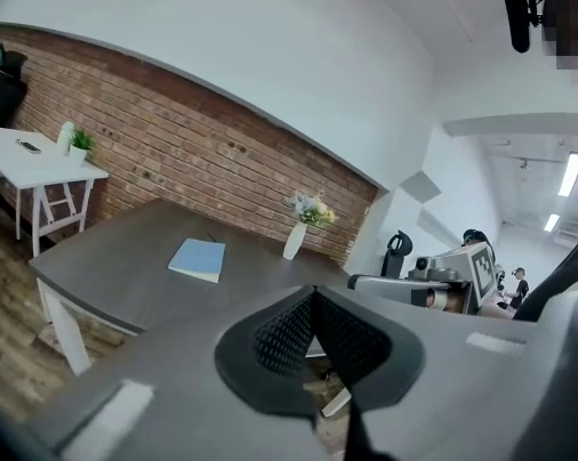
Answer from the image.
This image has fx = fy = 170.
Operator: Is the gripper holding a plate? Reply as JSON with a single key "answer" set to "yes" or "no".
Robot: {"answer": "no"}
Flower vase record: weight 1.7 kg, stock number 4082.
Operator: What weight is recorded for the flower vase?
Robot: 1.7 kg
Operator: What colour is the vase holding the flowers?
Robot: White
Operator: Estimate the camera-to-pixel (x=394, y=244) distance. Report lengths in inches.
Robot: 43.2
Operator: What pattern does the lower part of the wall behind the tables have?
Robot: Brick pattern
